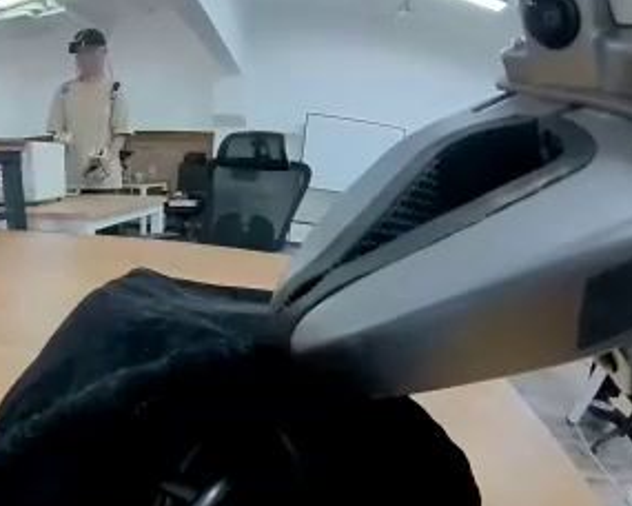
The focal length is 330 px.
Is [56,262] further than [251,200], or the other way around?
[251,200]

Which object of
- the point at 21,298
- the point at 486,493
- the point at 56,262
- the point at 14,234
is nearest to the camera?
the point at 486,493

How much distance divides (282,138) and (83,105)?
1292mm

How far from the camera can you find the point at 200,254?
0.559m

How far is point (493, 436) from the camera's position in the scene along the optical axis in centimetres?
22.8

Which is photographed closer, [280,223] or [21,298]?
[21,298]

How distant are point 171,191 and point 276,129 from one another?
62.31 inches

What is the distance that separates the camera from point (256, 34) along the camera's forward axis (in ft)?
13.199

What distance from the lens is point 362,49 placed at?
4.155 m

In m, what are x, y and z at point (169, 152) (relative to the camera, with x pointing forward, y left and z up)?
(4.276, 1.863, 1.429)

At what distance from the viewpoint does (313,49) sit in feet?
13.515

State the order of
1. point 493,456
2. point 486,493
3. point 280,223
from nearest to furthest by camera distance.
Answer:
point 486,493, point 493,456, point 280,223

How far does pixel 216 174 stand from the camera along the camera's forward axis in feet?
5.372

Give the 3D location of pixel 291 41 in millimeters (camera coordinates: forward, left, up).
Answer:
(4080, 178, 2621)

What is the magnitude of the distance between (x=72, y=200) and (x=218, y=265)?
128.4 centimetres

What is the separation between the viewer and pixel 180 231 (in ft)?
14.336

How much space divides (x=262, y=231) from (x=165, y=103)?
3.559 meters

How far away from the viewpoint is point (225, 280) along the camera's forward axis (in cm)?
43.6

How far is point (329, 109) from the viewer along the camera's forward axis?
13.950 ft

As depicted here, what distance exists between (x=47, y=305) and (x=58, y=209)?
1071 millimetres

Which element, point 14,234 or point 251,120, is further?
point 251,120

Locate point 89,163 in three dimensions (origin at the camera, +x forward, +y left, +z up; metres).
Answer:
(1.717, 1.271, 0.603)

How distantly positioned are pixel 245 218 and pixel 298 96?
3.141m
